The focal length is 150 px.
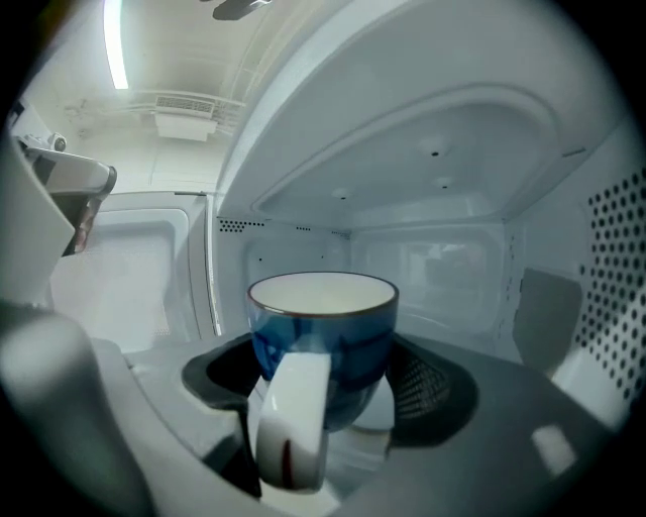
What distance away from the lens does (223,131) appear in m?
1.820

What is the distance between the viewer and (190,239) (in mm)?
160

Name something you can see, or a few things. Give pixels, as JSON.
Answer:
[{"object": "white handle", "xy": [294, 425]}]

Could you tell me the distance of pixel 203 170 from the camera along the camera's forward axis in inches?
83.24
